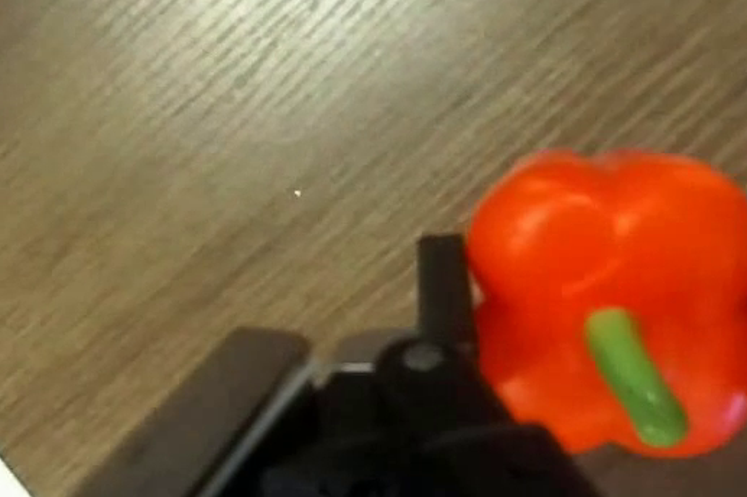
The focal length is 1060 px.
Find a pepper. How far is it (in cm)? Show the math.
Pixel: (616, 247)
Endpoints: (617, 152), (617, 442)
Size in the image = 442 − 152 = 290 px
Real size ≈ 4.4 cm
Distance = focal length × real size ÷ size in the image = 1060 × 4.4 ÷ 290 = 16.1 cm
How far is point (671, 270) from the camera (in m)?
0.155
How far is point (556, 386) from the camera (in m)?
0.156
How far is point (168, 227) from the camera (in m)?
0.242
